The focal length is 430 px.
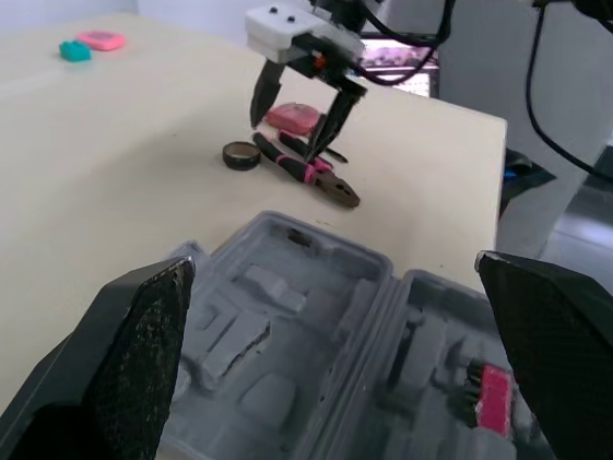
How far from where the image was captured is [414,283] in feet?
1.073

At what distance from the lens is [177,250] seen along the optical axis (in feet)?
1.035

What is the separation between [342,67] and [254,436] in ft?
0.909

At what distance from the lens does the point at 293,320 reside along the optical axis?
0.290 meters

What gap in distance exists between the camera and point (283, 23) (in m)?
0.314

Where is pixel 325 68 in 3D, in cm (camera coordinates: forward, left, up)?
(34.8, -1.5, 13.2)

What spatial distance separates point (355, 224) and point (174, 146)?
216mm

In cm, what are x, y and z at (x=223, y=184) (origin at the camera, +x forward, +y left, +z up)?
(41.4, 8.1, 4.5)

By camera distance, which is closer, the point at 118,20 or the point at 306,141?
the point at 306,141

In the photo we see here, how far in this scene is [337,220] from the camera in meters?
0.392

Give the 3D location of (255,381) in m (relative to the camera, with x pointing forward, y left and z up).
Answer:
(0.249, 0.030, -0.089)

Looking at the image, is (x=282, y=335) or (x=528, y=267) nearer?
(x=528, y=267)

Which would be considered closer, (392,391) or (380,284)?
(392,391)

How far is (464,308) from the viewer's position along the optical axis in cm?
31.6

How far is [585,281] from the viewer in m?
0.075

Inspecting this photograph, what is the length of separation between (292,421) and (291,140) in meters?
0.324

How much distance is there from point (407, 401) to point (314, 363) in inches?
2.31

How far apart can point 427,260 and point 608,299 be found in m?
0.300

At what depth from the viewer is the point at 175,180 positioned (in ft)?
1.334

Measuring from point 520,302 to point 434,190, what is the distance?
1.286 ft

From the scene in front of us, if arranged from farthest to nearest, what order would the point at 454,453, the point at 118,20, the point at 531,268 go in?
the point at 118,20 > the point at 454,453 > the point at 531,268

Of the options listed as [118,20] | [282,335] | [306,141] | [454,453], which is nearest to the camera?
[454,453]

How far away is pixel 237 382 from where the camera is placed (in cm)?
24.7
